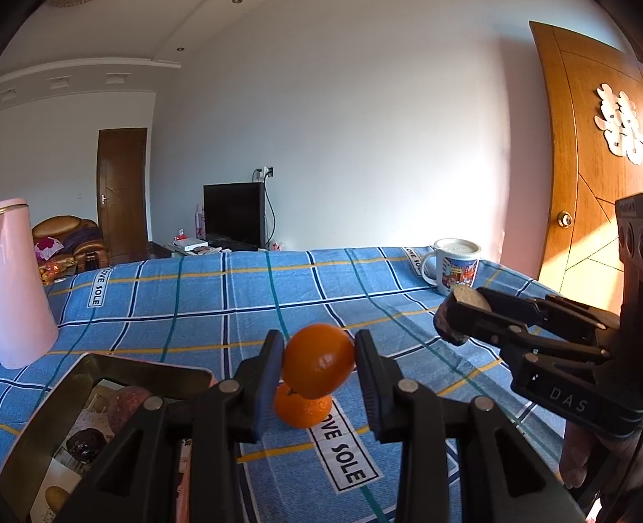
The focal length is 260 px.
**Tell me the distance from the viewpoint to the surface at <250, 143>.**
In this image, the depth of the surface at <250, 143> is roughly 1.78 meters.

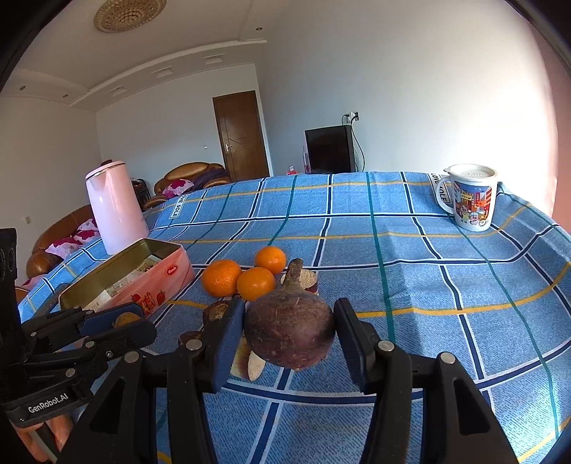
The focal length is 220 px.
**Tell me the distance from the viewpoint to the surface at <192, 169>.**
In this image, the depth of the surface at <192, 169> is roughly 3.49 meters.

